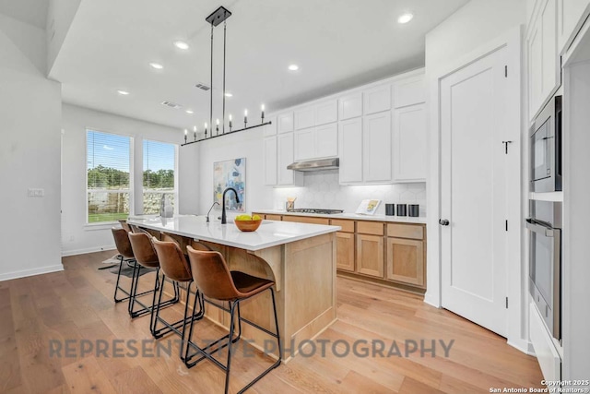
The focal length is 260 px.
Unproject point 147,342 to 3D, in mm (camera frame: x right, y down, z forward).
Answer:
(-1166, 1147, 2072)

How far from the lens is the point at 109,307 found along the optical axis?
8.90 ft

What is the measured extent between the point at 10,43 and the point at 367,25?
15.8 feet

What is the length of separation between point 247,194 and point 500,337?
16.2ft

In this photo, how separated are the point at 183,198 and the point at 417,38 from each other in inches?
239

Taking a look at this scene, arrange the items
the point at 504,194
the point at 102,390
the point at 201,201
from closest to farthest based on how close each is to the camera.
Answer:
the point at 102,390
the point at 504,194
the point at 201,201

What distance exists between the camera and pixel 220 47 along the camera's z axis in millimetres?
3070

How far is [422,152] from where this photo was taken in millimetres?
3244

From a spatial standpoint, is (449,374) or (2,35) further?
(2,35)

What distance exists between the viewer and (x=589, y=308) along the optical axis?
1175mm

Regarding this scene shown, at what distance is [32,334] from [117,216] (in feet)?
13.1

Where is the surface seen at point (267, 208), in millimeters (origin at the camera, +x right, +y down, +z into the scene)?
(-585, 238, 5660)

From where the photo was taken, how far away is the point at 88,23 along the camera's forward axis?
2.67 m

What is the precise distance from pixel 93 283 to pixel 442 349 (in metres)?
4.03

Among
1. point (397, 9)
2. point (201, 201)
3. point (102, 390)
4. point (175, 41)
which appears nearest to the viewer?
point (102, 390)

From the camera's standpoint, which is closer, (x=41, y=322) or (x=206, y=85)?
(x=41, y=322)

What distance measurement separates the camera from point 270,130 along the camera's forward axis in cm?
496

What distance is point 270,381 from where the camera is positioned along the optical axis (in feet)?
5.44

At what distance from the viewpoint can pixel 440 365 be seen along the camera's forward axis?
5.87 feet

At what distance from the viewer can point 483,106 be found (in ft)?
7.46

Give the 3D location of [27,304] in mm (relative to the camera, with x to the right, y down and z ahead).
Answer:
(-2829, 1140, 2779)

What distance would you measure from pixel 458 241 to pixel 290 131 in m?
3.14

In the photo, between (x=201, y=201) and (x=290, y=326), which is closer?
(x=290, y=326)
